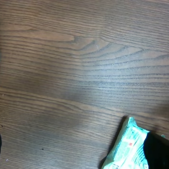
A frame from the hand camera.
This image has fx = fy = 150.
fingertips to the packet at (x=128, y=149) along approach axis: 11.9 centimeters
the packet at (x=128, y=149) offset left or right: right 10.4 centimeters
